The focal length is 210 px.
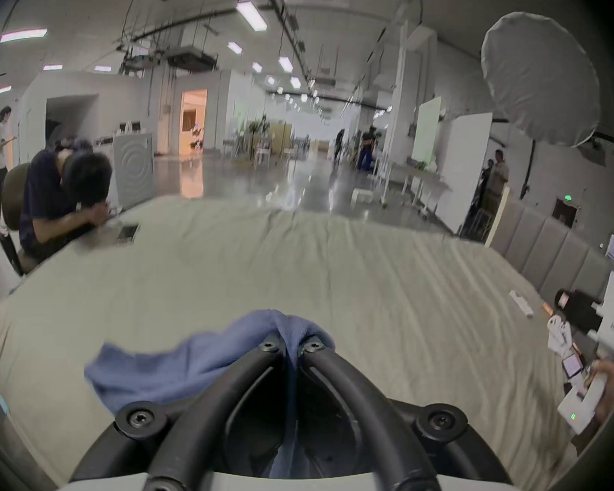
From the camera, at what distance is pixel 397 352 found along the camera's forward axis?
36.5 centimetres

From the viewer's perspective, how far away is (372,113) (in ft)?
19.85

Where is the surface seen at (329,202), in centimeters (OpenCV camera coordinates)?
(32.9, -61.5, 302.1)

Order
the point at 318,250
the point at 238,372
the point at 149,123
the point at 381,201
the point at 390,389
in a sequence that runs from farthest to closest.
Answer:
the point at 149,123, the point at 381,201, the point at 318,250, the point at 390,389, the point at 238,372

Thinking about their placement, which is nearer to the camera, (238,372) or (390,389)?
(238,372)

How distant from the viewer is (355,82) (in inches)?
226.20

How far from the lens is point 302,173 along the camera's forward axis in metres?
4.68

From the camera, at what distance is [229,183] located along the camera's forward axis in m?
3.36

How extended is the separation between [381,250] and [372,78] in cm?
765.9

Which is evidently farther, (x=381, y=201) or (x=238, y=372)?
(x=381, y=201)

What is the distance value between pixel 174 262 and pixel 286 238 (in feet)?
1.22

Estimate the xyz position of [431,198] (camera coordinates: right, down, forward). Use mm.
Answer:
(2275, -828, 3381)

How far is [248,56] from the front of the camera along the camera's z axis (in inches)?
195.42

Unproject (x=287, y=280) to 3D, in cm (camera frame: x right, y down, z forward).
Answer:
(-4.7, 8.8, 52.1)

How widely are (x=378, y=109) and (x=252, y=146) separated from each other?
4.38 meters

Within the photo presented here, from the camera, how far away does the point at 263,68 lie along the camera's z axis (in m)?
5.63

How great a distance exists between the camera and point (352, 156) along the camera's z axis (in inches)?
260.03

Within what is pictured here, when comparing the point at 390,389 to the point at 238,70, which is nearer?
the point at 390,389

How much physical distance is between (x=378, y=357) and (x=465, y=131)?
139.91 inches

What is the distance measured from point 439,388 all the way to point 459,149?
352.0 cm

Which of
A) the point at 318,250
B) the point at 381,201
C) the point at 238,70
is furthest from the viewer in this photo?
the point at 238,70

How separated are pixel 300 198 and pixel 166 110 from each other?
6269 mm

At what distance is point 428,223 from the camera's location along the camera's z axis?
115.13 inches
